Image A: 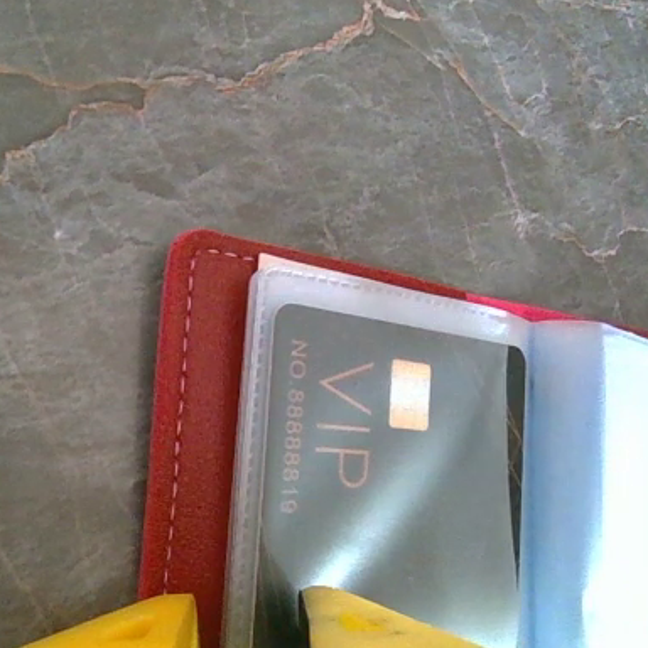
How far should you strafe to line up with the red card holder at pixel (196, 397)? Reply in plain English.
Laterally, the red card holder at pixel (196, 397) lies away from the gripper tips by 0.8 cm left.
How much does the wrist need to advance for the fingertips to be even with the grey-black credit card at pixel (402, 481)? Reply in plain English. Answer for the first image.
Moving straight along its axis, the tool tip reaches the level of the grey-black credit card at pixel (402, 481) after 1.8 cm.
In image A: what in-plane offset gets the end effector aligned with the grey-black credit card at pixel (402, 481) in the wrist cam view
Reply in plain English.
To point right at the grey-black credit card at pixel (402, 481), I need to shift 2.4 cm right and 1.2 cm up.
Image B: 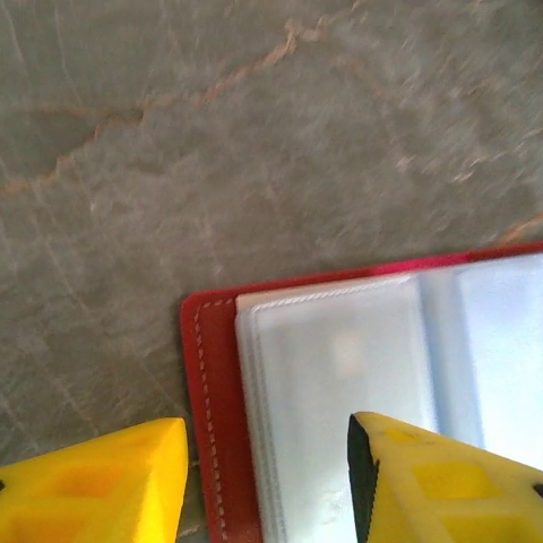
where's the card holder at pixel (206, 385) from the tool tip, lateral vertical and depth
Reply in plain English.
My fingers reach the card holder at pixel (206, 385) once I move 1.4 cm left, 0.0 cm up and 1.6 cm forward.
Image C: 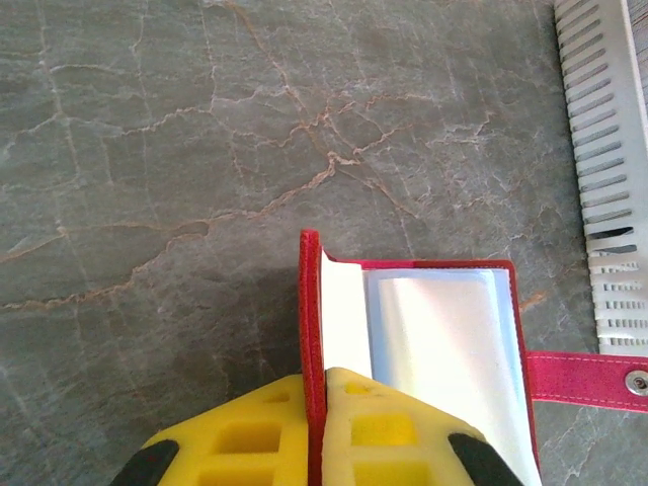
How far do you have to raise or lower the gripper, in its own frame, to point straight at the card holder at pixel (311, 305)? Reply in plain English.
In end-effector coordinates, the vertical delta from the gripper's pointing axis to the card holder at pixel (311, 305) is 3.1 cm up.
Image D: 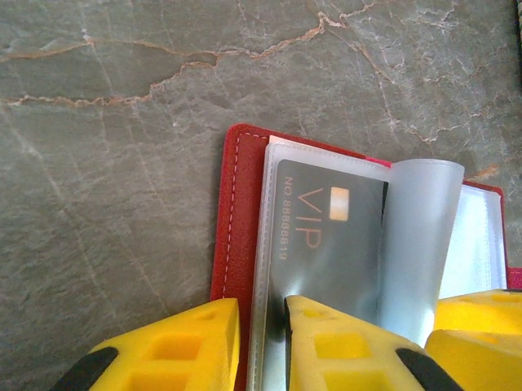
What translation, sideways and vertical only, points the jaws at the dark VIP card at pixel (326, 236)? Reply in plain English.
In the wrist camera view, aligning the jaws with the dark VIP card at pixel (326, 236) takes a move of 2.1 cm right and 1.5 cm up.
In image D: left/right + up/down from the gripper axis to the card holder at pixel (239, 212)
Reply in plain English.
The sideways and vertical offset from the gripper's axis to the card holder at pixel (239, 212) is 0.7 cm left and 2.6 cm up.
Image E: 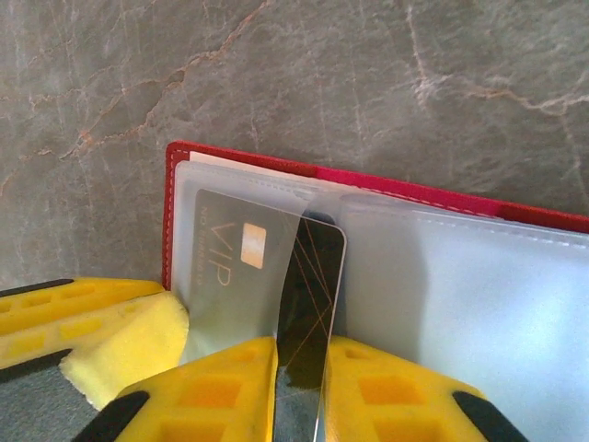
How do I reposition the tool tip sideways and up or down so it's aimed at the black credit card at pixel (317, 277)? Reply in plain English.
The horizontal and vertical correction to target the black credit card at pixel (317, 277) is 0.4 cm right and 2.2 cm up.
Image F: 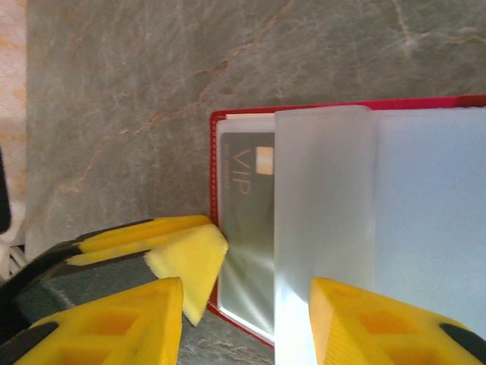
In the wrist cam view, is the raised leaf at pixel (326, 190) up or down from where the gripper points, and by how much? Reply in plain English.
The up/down move of the end effector in its own frame that lines it up with the raised leaf at pixel (326, 190) is 2.7 cm up.
